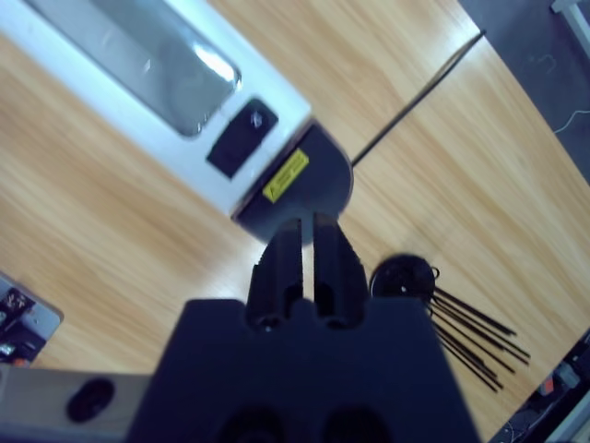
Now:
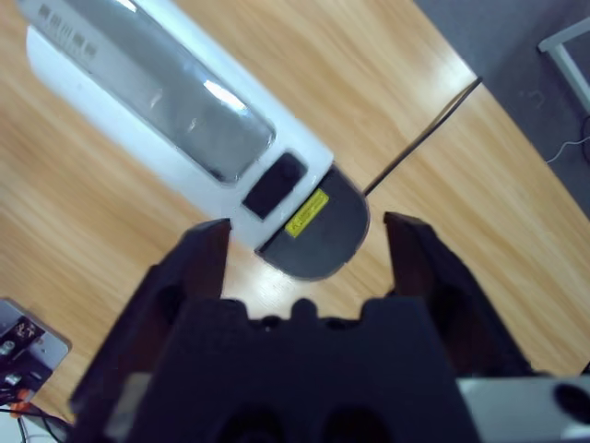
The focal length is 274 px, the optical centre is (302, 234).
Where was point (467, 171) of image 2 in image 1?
[467, 134]
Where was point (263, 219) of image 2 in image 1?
[230, 177]
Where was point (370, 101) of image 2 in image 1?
[363, 56]
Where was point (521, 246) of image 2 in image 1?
[521, 214]
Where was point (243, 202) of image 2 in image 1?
[208, 157]
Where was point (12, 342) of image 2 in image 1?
[3, 313]
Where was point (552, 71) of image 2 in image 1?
[564, 34]
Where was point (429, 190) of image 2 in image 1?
[425, 155]
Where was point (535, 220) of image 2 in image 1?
[537, 186]
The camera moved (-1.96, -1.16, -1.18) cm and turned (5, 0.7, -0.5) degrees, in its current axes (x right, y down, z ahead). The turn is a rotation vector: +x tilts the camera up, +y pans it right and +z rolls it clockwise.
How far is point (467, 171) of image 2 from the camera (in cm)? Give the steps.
Match in image 1: (467, 134)
Lens distortion: small
With the camera's turn undone = (467, 134) rotated by (-5, -0.7, 0.5) degrees = (459, 162)
Disparity in y = 162 - 171 = -9 px, too small to triangulate
Depth by eye ≈ 44.4 cm
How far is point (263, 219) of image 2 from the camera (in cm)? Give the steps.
Match in image 1: (230, 177)
Lens distortion: small
With the camera's turn undone = (230, 177) rotated by (-5, -0.7, 0.5) degrees = (228, 201)
Disparity in x = 228 - 263 = -35 px
Pixels from centre = 228 - 302 = -74 px
Depth = (focal length * move right - pixels from centre * move ahead) / disparity = (274 * (-1.96) - (-74) * (-1.18)) / (-35) = (-537.04 - 87.32) / (-35) = -624.36 / (-35) = 17.8 cm
